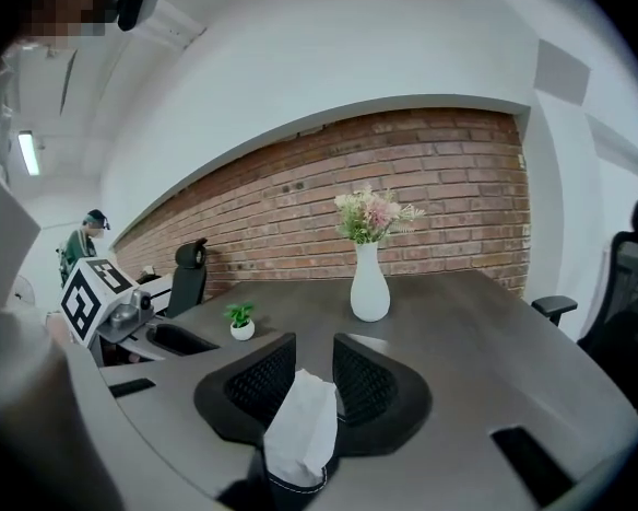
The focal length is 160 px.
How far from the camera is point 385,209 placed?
0.993 ft

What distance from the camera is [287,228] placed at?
0.746 m

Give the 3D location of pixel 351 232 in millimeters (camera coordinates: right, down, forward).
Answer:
(69, -49, 348)

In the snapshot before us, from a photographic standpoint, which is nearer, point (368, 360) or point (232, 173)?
point (368, 360)

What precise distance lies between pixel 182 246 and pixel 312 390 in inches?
40.89

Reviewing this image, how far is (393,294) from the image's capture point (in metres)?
0.506

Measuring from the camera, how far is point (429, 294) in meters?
0.453

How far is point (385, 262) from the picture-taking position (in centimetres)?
65.3

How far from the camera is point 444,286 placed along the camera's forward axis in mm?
480

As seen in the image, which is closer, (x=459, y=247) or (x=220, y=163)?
(x=459, y=247)

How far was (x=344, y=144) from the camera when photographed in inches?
23.32

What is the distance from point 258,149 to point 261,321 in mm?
761

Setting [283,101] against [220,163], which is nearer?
[283,101]

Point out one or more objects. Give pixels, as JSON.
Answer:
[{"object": "upright tissue", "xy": [303, 433]}]

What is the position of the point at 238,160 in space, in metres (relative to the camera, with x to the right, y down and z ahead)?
(-0.417, -0.495, 0.736)

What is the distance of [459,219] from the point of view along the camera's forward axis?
1.726 ft

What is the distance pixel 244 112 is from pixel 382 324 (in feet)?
3.051

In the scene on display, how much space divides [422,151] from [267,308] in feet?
2.699
